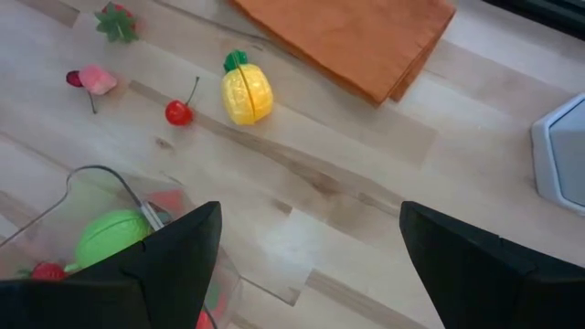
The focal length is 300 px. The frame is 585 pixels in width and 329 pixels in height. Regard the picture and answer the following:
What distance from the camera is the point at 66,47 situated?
1.113 feet

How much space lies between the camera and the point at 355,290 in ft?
0.95

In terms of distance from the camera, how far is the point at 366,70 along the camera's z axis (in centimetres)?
28.8

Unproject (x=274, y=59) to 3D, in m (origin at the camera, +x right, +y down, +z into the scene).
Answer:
(-0.019, -0.111, 0.315)

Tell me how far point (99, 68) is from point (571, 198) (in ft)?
1.54

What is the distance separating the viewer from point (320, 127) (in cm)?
30.6

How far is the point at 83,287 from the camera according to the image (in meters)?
0.04

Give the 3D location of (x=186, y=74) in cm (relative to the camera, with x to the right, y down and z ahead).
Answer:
(-11.6, -9.8, 32.4)

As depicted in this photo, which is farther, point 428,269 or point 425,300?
point 425,300

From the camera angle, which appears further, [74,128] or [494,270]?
[74,128]

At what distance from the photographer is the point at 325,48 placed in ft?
0.97

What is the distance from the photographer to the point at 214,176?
1.024 feet

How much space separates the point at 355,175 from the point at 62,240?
0.32m

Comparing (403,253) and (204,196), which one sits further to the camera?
(204,196)

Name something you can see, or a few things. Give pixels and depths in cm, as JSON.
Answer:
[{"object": "small strawberry", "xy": [115, 21], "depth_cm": 30.7}, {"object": "orange cloth", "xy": [356, 37], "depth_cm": 29.6}, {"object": "cherry", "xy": [179, 111], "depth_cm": 30.1}, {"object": "yellow toy pineapple", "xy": [247, 91], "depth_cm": 27.0}]

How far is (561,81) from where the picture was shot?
0.946ft

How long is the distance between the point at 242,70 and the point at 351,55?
10.8 cm

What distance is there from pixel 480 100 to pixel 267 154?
220 millimetres
